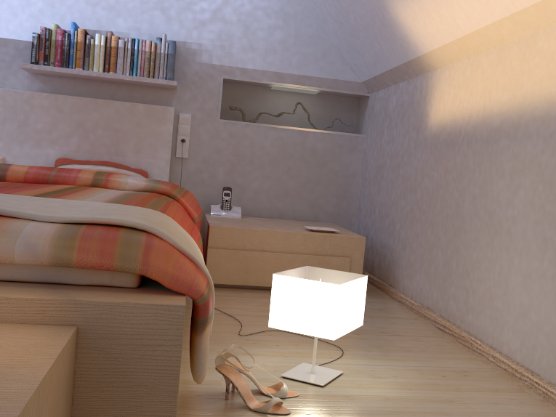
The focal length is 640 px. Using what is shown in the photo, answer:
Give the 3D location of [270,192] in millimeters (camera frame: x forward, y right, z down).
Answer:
(4400, -48, -111)

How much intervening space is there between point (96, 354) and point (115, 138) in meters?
2.99

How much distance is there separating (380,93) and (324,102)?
0.61 metres

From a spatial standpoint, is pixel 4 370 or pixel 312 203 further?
pixel 312 203

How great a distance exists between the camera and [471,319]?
2.63 meters

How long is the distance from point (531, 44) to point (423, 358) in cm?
123

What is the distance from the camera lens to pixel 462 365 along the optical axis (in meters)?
2.33

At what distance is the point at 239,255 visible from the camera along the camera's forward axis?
3442mm

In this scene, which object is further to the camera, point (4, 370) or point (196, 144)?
point (196, 144)

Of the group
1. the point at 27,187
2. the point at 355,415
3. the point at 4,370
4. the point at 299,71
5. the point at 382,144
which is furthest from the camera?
the point at 299,71

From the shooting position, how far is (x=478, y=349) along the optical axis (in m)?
2.50

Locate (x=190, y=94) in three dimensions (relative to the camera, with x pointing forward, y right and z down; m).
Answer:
(4.28, -0.57, -0.75)

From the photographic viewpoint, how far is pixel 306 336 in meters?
2.57

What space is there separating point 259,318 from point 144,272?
4.82 feet

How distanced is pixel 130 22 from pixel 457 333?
9.34 ft

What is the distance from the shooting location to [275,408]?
5.77ft

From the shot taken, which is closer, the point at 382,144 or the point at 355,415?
the point at 355,415

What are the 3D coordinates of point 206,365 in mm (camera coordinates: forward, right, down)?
(1449, -160, 352)

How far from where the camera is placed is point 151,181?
3.27 m

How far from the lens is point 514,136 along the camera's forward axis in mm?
2402

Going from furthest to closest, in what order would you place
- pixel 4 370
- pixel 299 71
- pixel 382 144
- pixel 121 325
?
pixel 299 71, pixel 382 144, pixel 121 325, pixel 4 370

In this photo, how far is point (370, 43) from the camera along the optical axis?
3800 mm

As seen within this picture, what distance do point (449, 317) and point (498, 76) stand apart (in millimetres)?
1066
